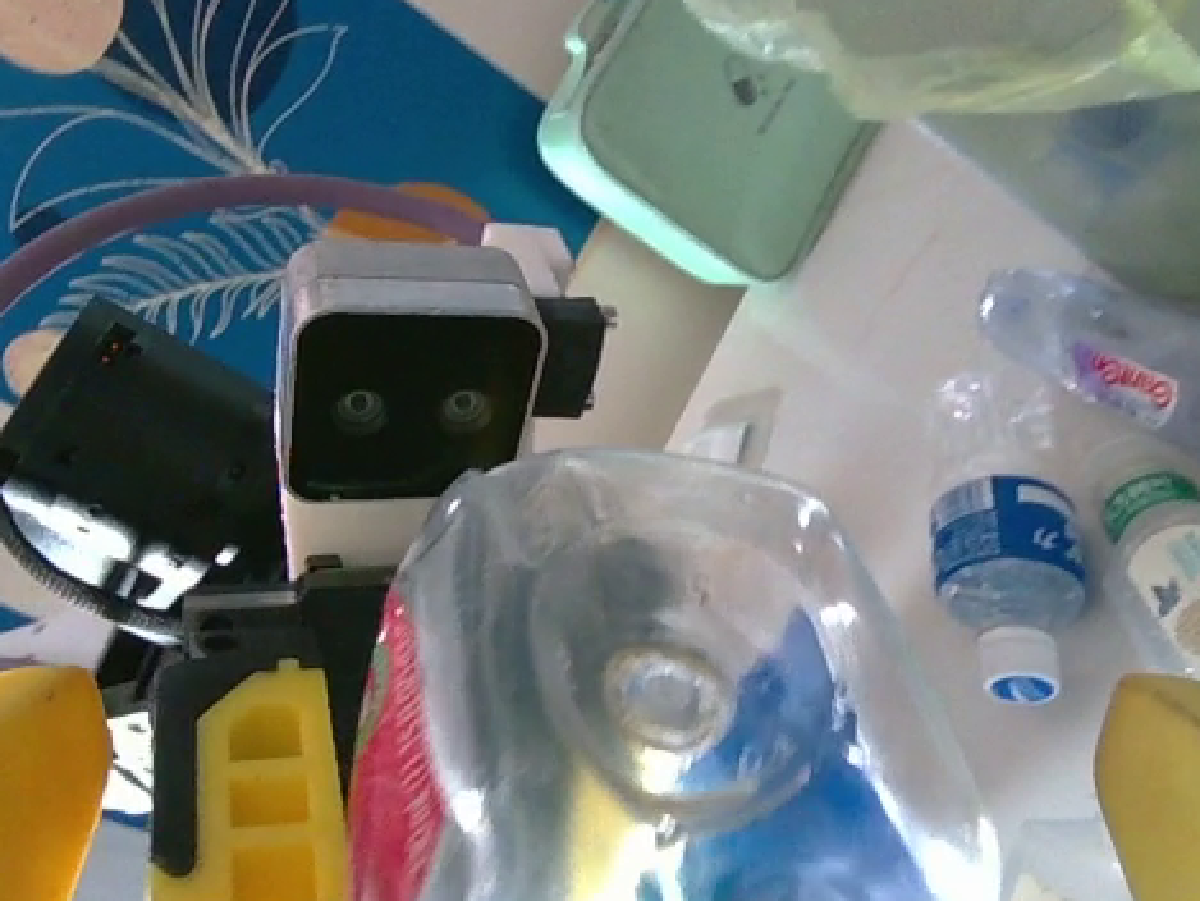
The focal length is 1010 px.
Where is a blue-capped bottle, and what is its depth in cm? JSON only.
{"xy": [1011, 577], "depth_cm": 42.3}
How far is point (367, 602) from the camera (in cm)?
18.4
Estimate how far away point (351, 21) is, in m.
0.778
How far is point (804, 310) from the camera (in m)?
0.769
